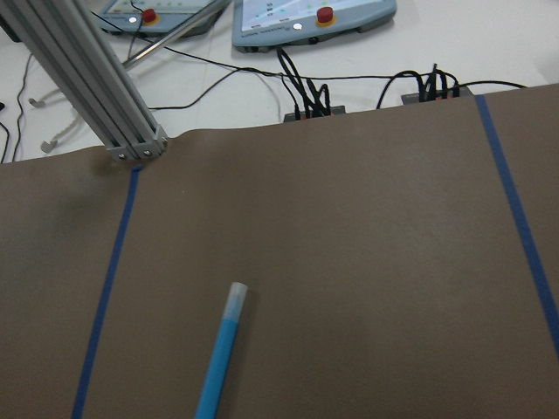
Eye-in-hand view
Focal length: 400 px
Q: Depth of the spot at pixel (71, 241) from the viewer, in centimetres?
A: 45.7
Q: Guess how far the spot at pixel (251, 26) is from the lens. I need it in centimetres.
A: 75.9
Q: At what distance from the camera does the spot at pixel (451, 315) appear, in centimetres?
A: 33.2
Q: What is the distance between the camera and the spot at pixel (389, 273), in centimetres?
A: 36.2
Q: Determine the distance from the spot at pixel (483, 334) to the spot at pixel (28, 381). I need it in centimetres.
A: 40.6
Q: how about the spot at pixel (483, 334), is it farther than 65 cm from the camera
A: No.
